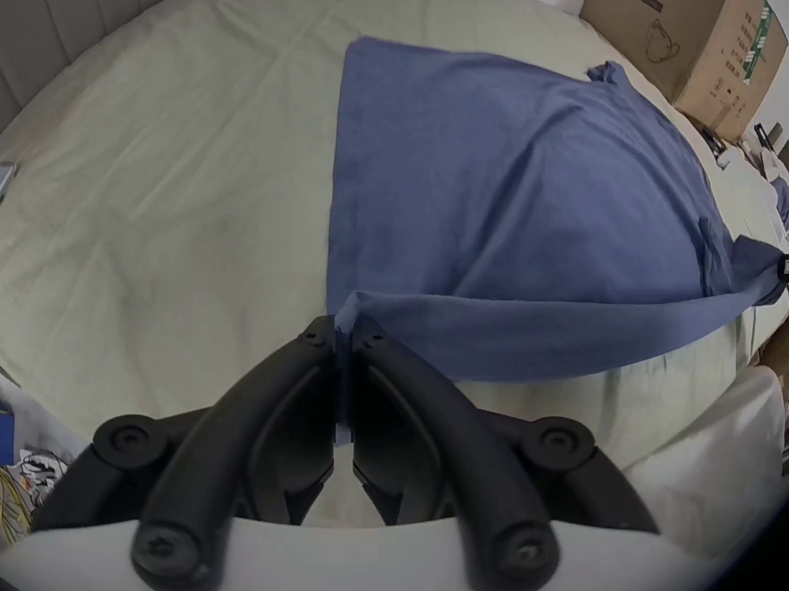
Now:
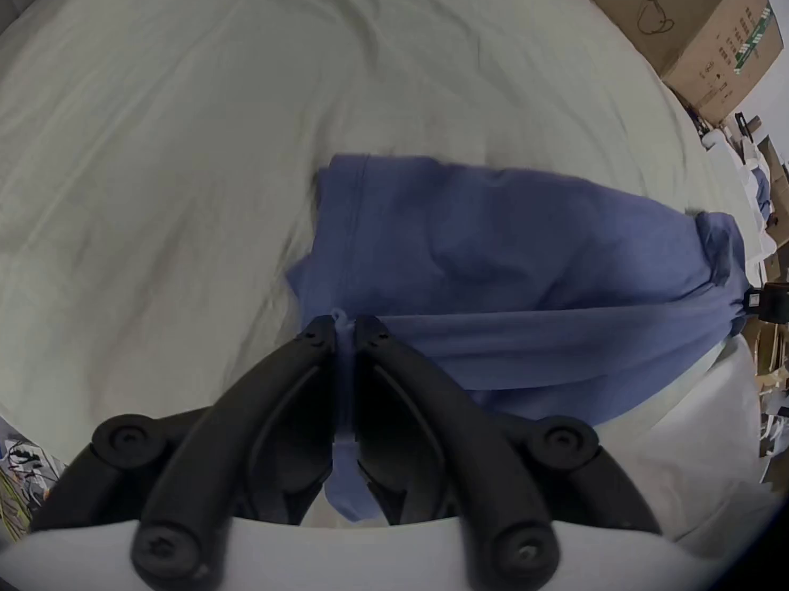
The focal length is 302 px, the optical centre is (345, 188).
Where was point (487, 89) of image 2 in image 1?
[489, 140]
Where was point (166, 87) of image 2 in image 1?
[216, 143]
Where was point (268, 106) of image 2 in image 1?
[302, 162]
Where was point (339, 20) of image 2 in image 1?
[360, 86]
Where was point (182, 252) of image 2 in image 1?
[231, 275]
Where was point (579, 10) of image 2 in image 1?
[587, 50]
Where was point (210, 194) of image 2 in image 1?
[255, 231]
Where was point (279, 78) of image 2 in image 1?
[310, 139]
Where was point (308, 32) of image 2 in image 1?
[334, 98]
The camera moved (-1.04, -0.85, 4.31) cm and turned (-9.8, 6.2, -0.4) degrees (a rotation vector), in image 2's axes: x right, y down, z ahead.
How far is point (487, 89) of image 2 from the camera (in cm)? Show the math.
Same point in image 1: (489, 140)
Lens distortion: too large to triangulate
Estimated depth: about 24.5 cm
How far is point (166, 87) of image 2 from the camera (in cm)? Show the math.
Same point in image 1: (216, 143)
Lens distortion: too large to triangulate
Estimated depth: about 20.4 cm
